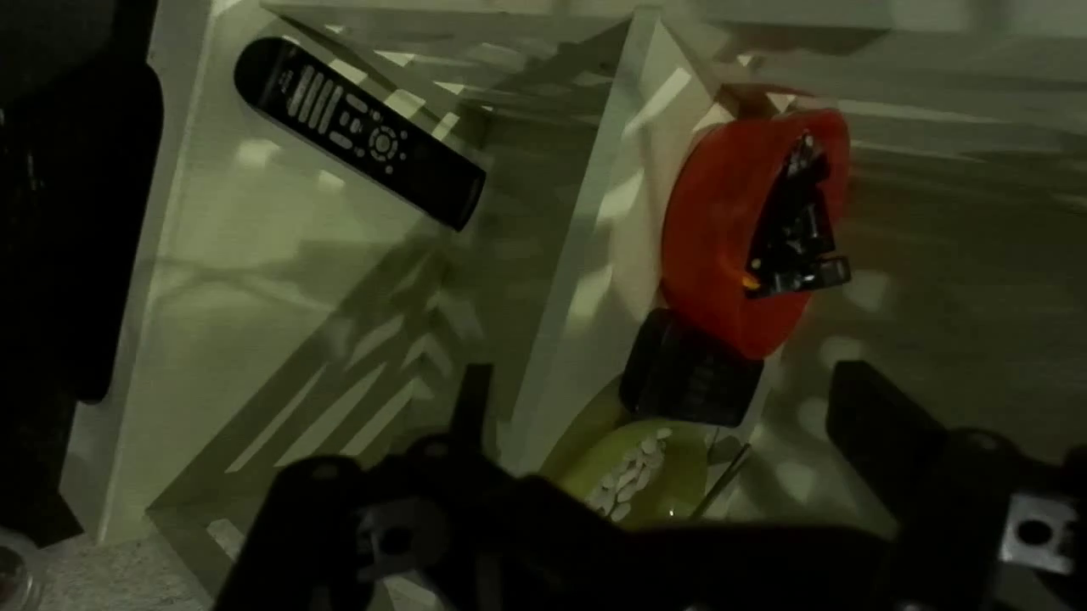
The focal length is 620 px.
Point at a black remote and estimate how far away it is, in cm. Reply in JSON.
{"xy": [289, 86], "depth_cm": 41.5}
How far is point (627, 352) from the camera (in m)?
0.30
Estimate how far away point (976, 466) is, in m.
0.11
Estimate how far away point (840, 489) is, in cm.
39.4
